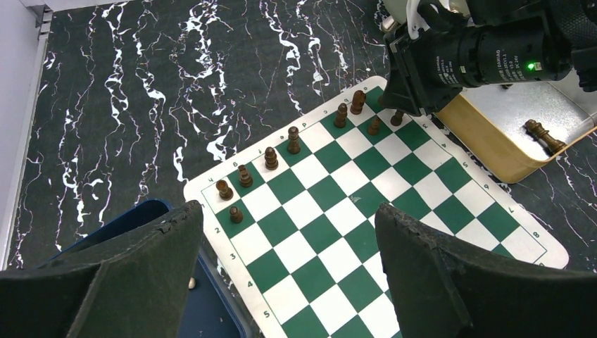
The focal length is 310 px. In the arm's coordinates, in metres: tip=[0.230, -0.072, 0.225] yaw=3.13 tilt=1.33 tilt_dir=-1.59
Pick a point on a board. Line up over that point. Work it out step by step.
Board: at (297, 253)
Where the gripper would land: (290, 271)
Error right in the picture ≈ 0.008 m
Error up in the picture ≈ 0.020 m
Picture right, in the arm's axes = (cos(yaw), sin(yaw)) = (cos(3.13), sin(3.13)) = (-1.000, 0.012)
Picture up, in the arm's axes = (-sin(yaw), cos(yaw)) = (-0.012, -1.000)
Move = error right · picture right + error up · picture up = 0.008 · (-1.000, 0.012) + 0.020 · (-0.012, -1.000) = (-0.008, -0.020) m
Target = tip + move = (0.230, -0.072) + (-0.008, -0.020) = (0.222, -0.092) m
Distance to move = √((-0.008)² + (-0.020)²) = 0.022 m
Lined up already (within 0.02 m)? 0.022 ≥ 0.02, so no
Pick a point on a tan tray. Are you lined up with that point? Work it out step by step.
Tan tray: at (498, 153)
Where the gripper would land: (290, 271)
Error right in the picture ≈ 0.252 m
Error up in the picture ≈ 0.131 m
Picture right, in the arm's axes = (cos(yaw), sin(yaw)) = (cos(3.13), sin(3.13)) = (-1.000, 0.012)
Picture up, in the arm's axes = (-sin(yaw), cos(yaw)) = (-0.012, -1.000)
Move = error right · picture right + error up · picture up = 0.252 · (-1.000, 0.012) + 0.131 · (-0.012, -1.000) = (-0.254, -0.128) m
Target = tip + move = (0.230, -0.072) + (-0.254, -0.128) = (-0.024, -0.200) m
Distance to move = √((-0.254)² + (-0.128)²) = 0.284 m
Lined up (within 0.02 m)? 0.284 ≥ 0.02, so no
